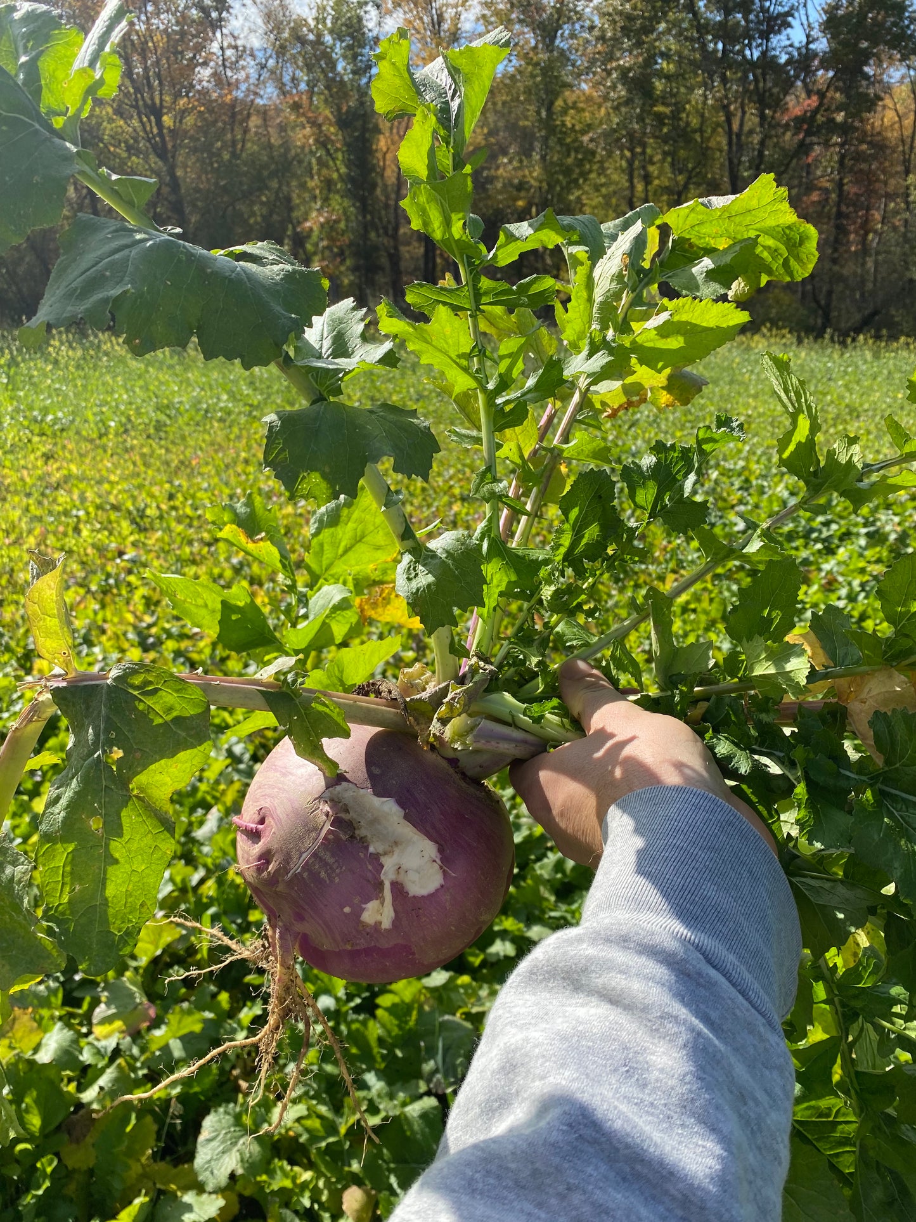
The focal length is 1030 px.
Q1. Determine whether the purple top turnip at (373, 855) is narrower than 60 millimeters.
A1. no

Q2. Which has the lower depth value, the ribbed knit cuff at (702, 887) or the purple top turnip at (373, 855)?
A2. ribbed knit cuff

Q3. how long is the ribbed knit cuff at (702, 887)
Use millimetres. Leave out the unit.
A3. 96

